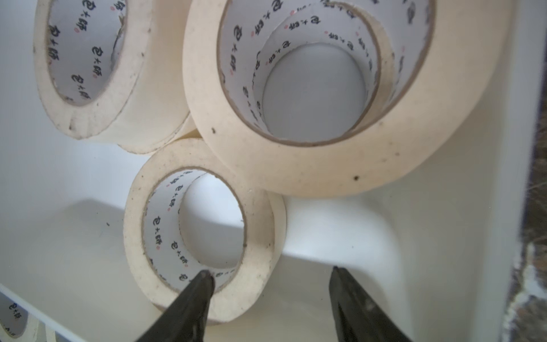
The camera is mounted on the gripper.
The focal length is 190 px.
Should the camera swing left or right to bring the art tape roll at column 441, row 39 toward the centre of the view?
right
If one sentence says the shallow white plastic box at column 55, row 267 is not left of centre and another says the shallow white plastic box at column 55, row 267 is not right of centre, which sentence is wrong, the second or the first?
the first
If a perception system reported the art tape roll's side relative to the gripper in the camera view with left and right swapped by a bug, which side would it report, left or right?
left
